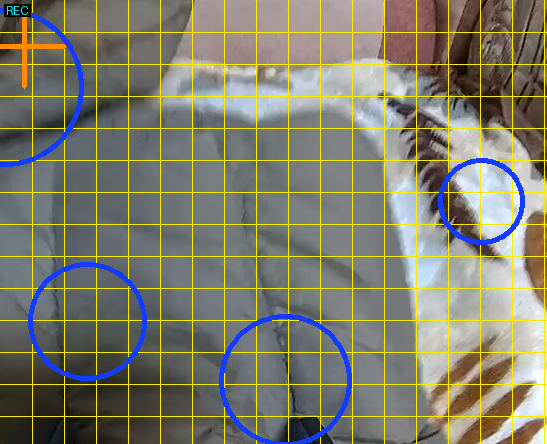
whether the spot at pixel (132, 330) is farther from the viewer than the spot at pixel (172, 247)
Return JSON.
{"answer": false}
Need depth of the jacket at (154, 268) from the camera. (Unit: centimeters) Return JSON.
{"answer_cm": 12}
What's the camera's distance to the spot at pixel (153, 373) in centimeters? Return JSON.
{"answer_cm": 10}
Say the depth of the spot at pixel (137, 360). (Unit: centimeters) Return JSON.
{"answer_cm": 10}
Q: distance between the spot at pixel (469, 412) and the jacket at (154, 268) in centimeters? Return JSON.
{"answer_cm": 16}
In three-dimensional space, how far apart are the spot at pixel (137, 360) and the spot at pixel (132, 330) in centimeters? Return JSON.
{"answer_cm": 1}
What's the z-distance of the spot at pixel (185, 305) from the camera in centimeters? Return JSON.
{"answer_cm": 11}
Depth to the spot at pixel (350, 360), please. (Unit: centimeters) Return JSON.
{"answer_cm": 12}
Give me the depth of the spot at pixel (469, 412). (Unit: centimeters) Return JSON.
{"answer_cm": 16}
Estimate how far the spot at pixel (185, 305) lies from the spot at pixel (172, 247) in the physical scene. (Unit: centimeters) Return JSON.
{"answer_cm": 2}
